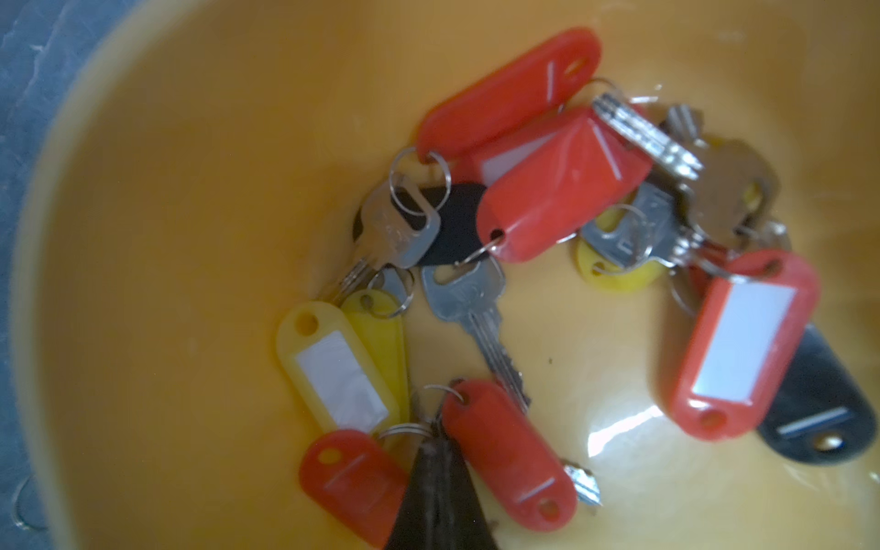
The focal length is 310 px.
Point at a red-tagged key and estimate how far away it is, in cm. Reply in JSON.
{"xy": [518, 464], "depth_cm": 8.9}
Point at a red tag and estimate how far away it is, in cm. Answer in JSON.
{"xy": [353, 478], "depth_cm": 8.4}
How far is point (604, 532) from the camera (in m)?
0.093
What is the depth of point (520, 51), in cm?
7.0
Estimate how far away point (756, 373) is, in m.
0.076
